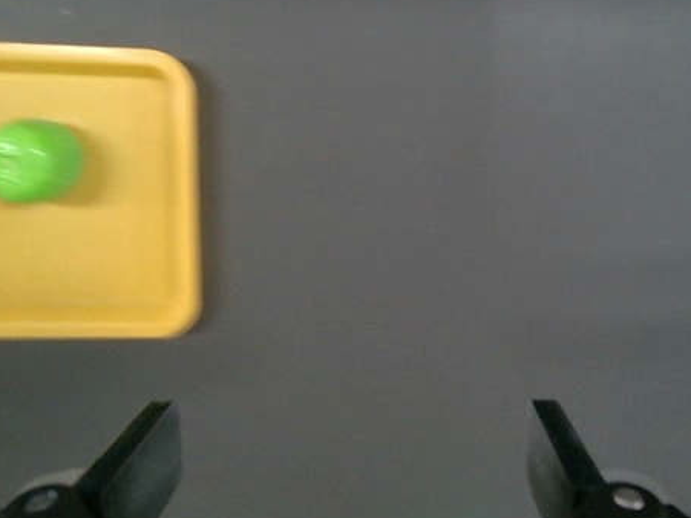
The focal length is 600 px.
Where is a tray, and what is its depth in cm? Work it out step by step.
Position in the image: (98, 262)
Opposite edges: (43, 45), (43, 337)
Span in pixels = 337 − 45 = 292 px
Physical span ≈ 26.6 cm
Distance = focal length × physical span / span in pixels = 600 × 26.6 / 292 = 54.7 cm
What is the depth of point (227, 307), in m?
0.587
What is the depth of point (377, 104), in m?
0.568
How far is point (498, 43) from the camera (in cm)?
57.2
